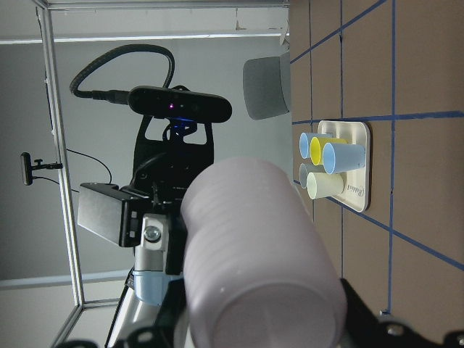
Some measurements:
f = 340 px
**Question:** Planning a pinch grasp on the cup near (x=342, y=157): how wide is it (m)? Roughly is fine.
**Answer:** Probably around 0.07 meters.

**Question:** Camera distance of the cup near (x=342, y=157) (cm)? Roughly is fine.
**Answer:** The cup near (x=342, y=157) sits about 79 centimeters away.

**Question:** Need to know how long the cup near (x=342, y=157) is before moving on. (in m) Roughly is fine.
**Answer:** Roughly 0.10 meters at its longest.

